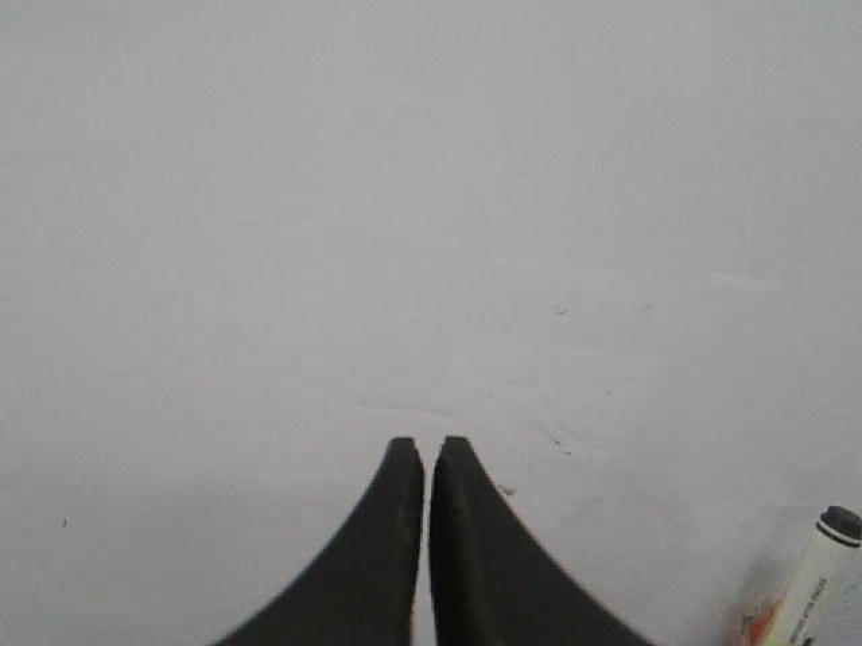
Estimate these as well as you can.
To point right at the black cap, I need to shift 15 centimeters right and 9 centimeters down.
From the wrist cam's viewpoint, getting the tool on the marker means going down.
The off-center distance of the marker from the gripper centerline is 15 centimeters right.
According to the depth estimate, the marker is 24 centimeters from the camera.
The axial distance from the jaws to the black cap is 10 centimeters.
